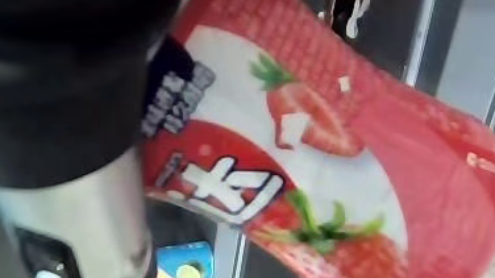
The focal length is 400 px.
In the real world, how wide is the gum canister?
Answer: 5.1 cm.
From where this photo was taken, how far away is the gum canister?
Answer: 8.6 cm.
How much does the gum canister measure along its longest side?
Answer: 8.0 cm.
